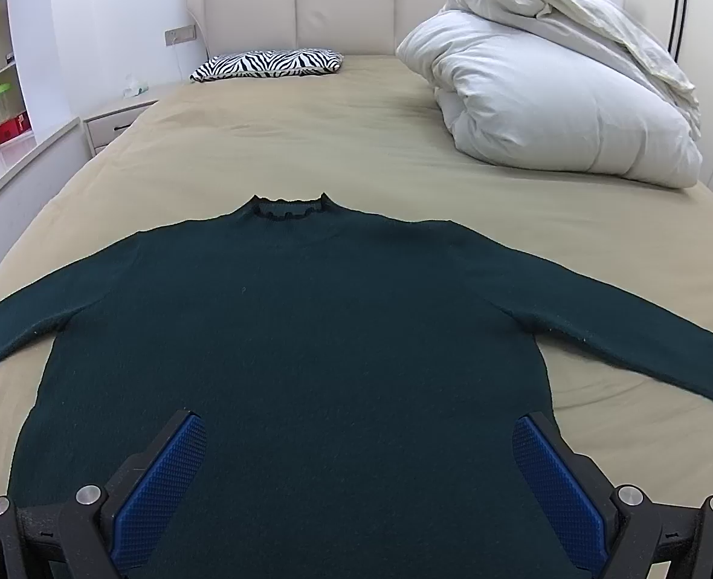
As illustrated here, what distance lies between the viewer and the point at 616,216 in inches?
20.70

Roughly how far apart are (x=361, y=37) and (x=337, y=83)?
691 mm

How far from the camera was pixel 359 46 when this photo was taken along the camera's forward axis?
1.553 meters

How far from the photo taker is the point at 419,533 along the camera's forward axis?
190mm

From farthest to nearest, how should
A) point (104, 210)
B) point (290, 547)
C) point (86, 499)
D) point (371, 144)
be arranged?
point (371, 144) → point (104, 210) → point (290, 547) → point (86, 499)

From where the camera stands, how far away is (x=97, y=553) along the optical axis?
4.7 cm

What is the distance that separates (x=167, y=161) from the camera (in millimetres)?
611

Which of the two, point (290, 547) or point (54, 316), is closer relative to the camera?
point (290, 547)

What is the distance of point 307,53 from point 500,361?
4.995 ft

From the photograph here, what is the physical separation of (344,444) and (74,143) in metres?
1.957

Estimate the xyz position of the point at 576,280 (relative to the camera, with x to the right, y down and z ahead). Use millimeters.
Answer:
(244, -14, 371)

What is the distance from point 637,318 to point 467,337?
22.3 centimetres

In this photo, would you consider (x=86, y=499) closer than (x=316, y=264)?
Yes

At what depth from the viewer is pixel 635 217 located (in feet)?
1.733

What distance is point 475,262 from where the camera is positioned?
379mm

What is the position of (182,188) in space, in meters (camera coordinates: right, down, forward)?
(-0.266, -0.159, 0.524)

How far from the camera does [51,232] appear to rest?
0.452m

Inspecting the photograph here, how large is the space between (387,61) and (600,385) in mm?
1682

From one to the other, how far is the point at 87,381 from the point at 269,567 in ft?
0.717

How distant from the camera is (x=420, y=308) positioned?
1.083 ft

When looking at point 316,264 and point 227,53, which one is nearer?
point 316,264

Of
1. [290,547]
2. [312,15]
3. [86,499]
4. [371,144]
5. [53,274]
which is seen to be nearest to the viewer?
[86,499]

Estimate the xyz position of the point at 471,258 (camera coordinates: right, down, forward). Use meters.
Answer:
(0.120, -0.033, 0.384)
